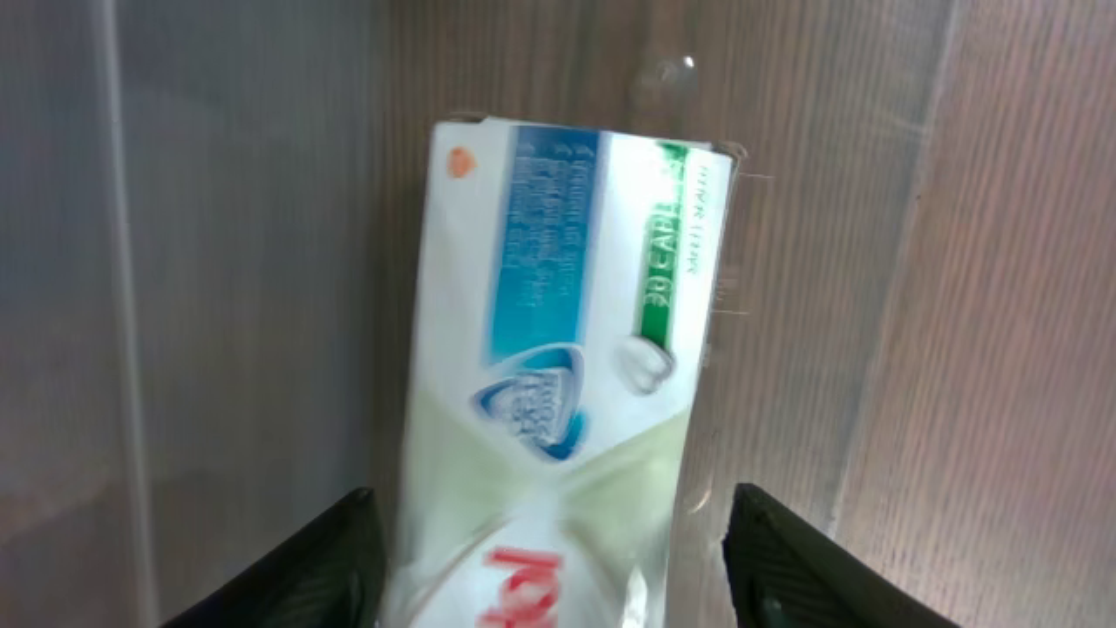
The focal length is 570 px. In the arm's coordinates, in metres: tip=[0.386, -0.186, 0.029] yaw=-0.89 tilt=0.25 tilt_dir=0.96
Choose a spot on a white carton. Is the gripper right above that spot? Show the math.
White carton: at (571, 229)
Where the gripper would land: (555, 513)
Error right in the image ≈ 0.002 m
Error up in the image ≈ 0.047 m
Image right, in the arm's axes = (cos(yaw), sin(yaw)) = (cos(-0.89), sin(-0.89)) = (0.629, -0.777)
Image up, in the arm's axes = (-sin(yaw), cos(yaw)) = (0.777, 0.629)
Move = error right × image right + error up × image up = 0.002 × (0.629, -0.777) + 0.047 × (0.777, 0.629) = (0.038, 0.028) m
Target = tip + move = (0.386, -0.186) + (0.038, 0.028) = (0.424, -0.158) m
Distance to move = √(0.038² + 0.028²) = 0.047 m
Lined up (within 0.02 m)? 0.047 ≥ 0.02, so no
